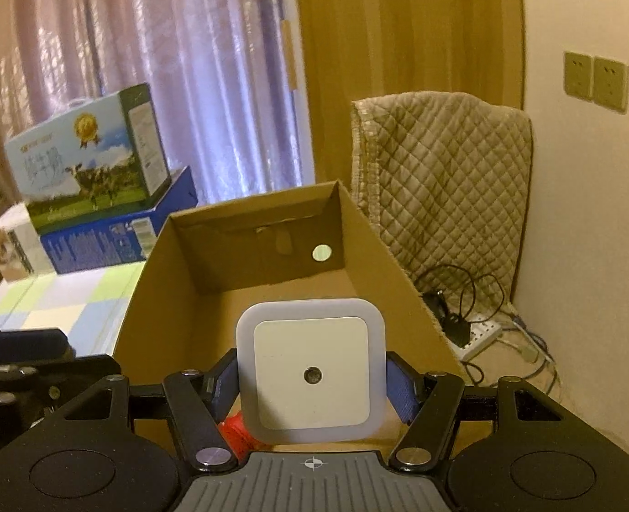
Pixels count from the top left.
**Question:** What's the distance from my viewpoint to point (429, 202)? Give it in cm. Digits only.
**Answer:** 67.4

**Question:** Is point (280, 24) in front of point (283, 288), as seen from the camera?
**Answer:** nope

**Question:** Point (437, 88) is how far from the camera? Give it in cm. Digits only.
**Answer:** 61.8

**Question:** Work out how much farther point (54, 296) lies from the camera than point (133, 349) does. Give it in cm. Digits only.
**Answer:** 26.2

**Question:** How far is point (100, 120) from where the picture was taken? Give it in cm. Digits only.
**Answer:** 41.4

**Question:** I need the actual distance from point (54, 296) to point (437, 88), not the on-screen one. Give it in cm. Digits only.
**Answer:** 85.0

